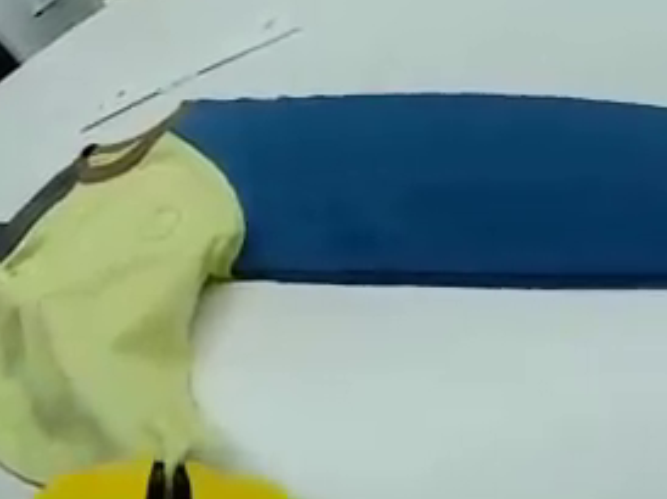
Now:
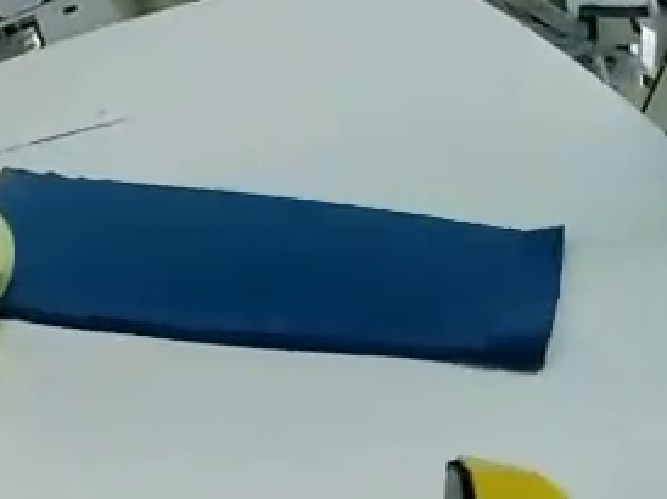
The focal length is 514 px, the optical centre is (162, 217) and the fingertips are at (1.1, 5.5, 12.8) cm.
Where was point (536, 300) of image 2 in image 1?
out of view
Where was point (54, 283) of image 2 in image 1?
[285, 229]
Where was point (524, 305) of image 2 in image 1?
out of view
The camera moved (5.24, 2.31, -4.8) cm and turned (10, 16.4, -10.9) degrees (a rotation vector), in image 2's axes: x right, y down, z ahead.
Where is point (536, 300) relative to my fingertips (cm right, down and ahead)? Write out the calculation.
In image 1: out of view, so can't triangulate
Depth by eye ≈ 18.2 cm
Right of the camera ≈ 16.6 cm
Down from the camera ≈ 3.7 cm
Offset = (right, down, depth) - fingertips = (16.6, 3.7, 18.2) - (1.1, 5.5, 12.8) = (15.5, -1.8, 5.4) cm
Between the fingers? no
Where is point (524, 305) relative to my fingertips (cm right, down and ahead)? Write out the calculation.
In image 1: out of view, so can't triangulate
Depth by eye ≈ 18.3 cm
Right of the camera ≈ 15.9 cm
Down from the camera ≈ 3.8 cm
Offset = (right, down, depth) - fingertips = (15.9, 3.8, 18.3) - (1.1, 5.5, 12.8) = (14.8, -1.7, 5.5) cm
Between the fingers? no
